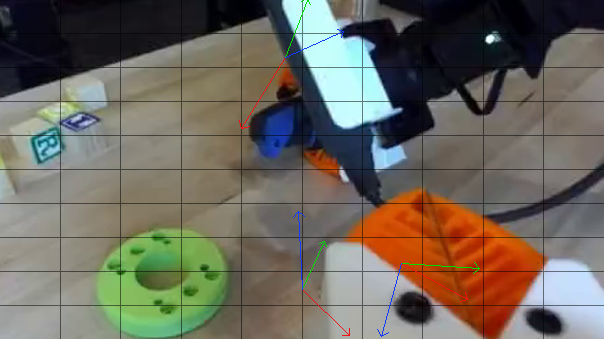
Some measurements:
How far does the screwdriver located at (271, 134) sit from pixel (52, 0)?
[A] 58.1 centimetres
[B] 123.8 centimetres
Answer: B
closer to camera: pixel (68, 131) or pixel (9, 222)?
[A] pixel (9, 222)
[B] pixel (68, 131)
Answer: A
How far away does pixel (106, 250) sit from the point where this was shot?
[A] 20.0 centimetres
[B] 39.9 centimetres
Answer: B
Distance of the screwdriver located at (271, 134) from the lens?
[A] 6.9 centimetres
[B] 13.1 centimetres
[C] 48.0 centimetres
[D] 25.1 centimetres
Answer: C
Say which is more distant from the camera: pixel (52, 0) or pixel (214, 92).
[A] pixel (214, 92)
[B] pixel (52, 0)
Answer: B
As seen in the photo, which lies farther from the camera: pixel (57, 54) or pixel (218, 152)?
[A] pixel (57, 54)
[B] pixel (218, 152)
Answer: A
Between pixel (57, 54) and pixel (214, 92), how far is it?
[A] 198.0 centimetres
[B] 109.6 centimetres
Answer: B
